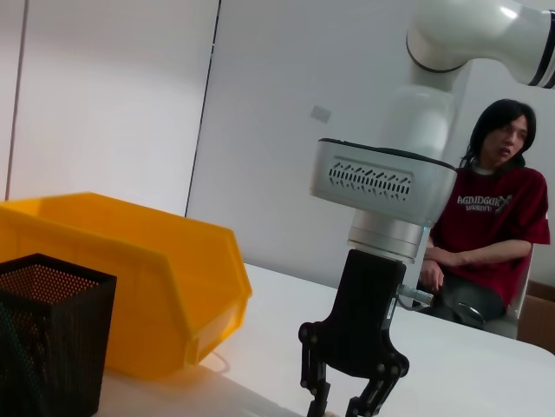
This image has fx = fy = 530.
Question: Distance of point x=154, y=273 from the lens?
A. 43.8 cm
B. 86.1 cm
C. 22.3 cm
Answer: A. 43.8 cm

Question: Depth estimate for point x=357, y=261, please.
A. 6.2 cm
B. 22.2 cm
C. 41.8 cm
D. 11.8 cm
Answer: C. 41.8 cm

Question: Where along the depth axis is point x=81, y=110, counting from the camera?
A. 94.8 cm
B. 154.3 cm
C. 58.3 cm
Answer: C. 58.3 cm

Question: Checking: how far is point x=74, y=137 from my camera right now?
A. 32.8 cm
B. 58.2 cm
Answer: B. 58.2 cm

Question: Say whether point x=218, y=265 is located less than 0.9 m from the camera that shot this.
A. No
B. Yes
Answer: B. Yes

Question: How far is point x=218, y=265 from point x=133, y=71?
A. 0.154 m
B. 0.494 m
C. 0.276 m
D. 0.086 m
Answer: C. 0.276 m

